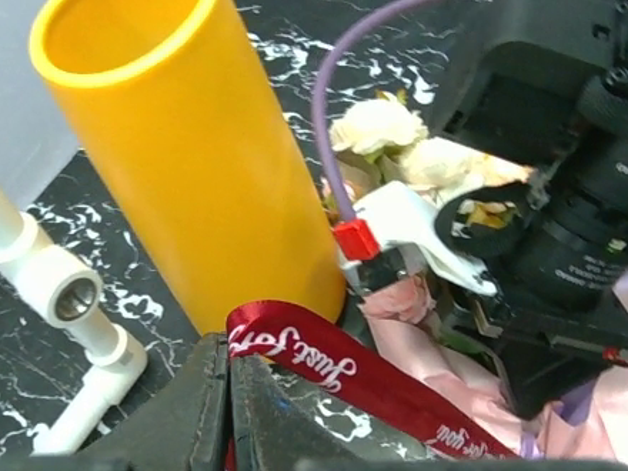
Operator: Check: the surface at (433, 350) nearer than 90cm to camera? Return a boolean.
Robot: True
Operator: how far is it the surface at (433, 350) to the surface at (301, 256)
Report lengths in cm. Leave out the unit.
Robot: 10.2
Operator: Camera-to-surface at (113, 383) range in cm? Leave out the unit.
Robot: 43.3
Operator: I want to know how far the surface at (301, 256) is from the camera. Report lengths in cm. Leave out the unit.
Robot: 37.2
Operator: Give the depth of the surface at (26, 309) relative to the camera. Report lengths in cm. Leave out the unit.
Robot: 51.5
